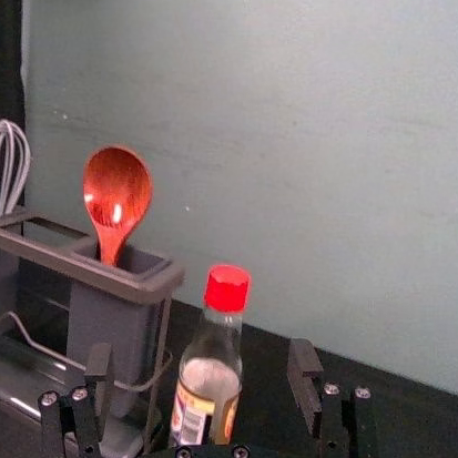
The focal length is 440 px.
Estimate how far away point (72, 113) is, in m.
0.982
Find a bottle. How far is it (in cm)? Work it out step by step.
Position in the image: (207, 394)
Edges: (183, 353), (240, 362)
Size in the image = √((240 − 183)² + (362 − 353)²) = 58 px
Real size ≈ 4.2 cm
Distance = focal length × real size ÷ size in the image = 440 × 4.2 ÷ 58 = 31.9 cm
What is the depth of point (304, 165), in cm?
80.4
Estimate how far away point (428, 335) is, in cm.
77.7
